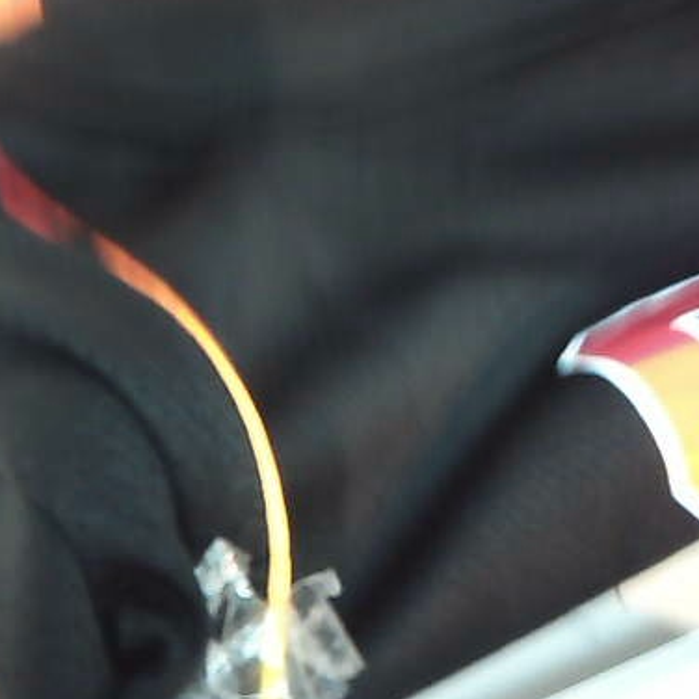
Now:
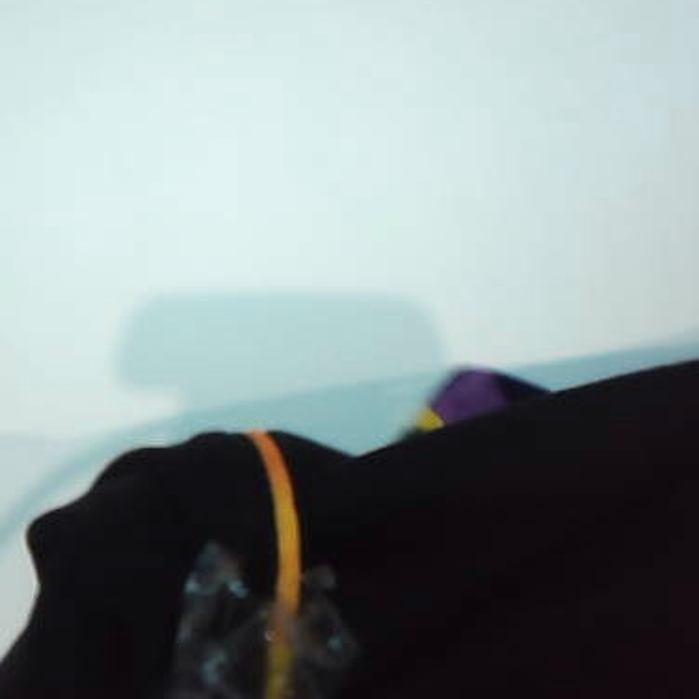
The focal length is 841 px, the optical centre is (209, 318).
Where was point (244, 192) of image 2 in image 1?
out of view
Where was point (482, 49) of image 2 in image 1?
out of view
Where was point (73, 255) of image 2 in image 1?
out of view
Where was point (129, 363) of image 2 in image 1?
out of view
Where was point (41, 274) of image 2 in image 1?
out of view
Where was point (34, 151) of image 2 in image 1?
out of view
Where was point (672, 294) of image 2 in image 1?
out of view
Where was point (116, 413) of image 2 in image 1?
out of view
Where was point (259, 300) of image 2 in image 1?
out of view
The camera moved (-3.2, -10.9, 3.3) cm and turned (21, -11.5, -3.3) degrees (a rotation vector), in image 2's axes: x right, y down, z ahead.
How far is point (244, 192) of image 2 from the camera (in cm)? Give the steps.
In image 1: out of view, so can't triangulate
Estimated depth ≈ 24.7 cm
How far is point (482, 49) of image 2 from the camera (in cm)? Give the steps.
In image 1: out of view, so can't triangulate
Estimated depth ≈ 26.8 cm
